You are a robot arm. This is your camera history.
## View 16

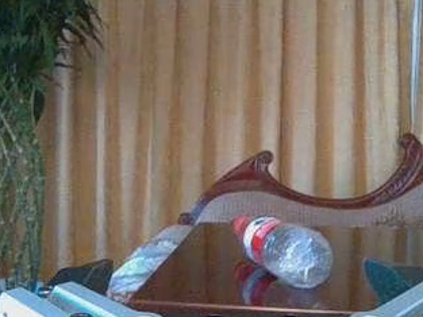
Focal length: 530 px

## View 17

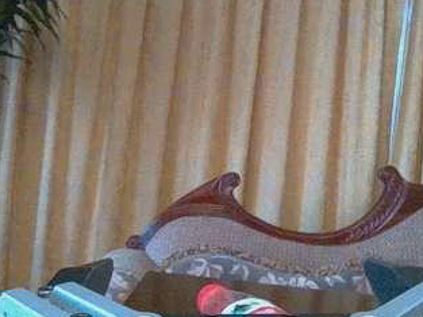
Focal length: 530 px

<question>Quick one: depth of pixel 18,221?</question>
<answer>2.42 m</answer>
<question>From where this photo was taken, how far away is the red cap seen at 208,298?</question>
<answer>0.47 m</answer>
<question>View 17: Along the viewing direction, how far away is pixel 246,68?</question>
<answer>2.38 m</answer>
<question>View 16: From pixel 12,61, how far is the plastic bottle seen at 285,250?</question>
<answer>1.73 m</answer>
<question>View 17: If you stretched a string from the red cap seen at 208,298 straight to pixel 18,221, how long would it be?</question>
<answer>2.13 m</answer>
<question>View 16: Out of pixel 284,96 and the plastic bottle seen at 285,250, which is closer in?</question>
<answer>The plastic bottle seen at 285,250</answer>
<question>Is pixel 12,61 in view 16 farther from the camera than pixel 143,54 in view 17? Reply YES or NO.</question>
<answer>NO</answer>
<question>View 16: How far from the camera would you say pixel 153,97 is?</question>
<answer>2.68 m</answer>
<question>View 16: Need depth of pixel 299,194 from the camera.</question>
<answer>2.09 m</answer>
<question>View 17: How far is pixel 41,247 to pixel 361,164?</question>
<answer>1.47 m</answer>
